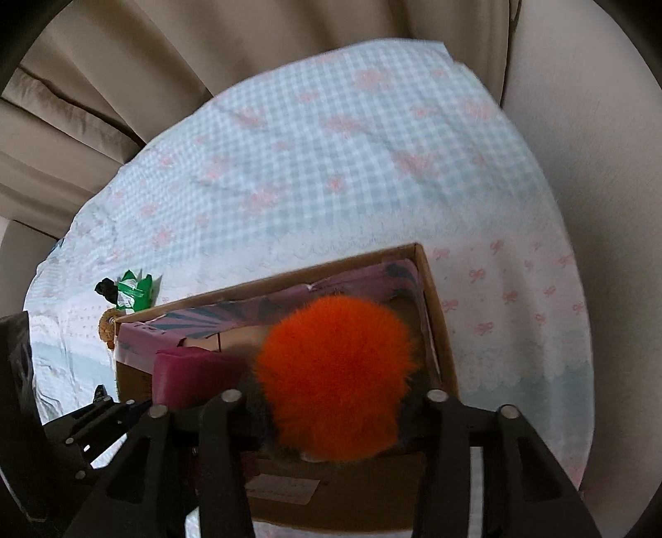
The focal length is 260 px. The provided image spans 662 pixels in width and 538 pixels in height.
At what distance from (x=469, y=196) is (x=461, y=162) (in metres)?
0.045

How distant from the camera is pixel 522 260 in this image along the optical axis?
0.189 metres

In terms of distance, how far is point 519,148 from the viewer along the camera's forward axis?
0.696 ft

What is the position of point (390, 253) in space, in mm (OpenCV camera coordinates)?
(32, -15, 136)

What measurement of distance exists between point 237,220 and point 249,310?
0.160 m

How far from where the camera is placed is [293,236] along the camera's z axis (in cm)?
27.3

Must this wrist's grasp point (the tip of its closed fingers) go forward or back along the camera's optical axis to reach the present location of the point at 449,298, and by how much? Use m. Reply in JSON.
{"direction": "forward", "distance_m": 0.078}

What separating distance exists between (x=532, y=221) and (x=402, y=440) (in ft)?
0.811

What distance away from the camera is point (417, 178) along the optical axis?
0.242 m

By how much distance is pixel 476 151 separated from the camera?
0.743ft

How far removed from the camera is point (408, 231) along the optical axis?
23.5cm

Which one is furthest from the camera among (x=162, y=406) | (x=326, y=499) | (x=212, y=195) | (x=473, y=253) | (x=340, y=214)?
(x=212, y=195)

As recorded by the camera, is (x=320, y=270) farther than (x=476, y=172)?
No

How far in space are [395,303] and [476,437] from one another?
0.504ft

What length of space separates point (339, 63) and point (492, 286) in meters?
0.382

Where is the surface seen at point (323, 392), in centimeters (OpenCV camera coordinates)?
(-0.3, 4.0, 8.5)

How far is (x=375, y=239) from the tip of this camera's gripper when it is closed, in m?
0.145

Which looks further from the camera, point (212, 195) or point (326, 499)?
point (212, 195)

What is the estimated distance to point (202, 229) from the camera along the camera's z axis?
319 mm

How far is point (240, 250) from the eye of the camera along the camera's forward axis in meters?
0.291

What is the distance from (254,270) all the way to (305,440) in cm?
22.5

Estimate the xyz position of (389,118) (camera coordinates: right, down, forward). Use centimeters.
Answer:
(7.4, -20.5, 26.6)

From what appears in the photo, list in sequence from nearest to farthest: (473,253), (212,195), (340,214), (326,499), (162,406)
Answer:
(162,406), (326,499), (473,253), (340,214), (212,195)

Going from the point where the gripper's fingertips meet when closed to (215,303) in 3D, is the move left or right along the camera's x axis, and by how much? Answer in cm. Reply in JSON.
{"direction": "left", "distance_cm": 8.6}

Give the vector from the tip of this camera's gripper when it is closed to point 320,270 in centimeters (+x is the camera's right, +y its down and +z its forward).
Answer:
(-0.7, -4.3, 1.8)

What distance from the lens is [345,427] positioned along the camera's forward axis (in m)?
0.078
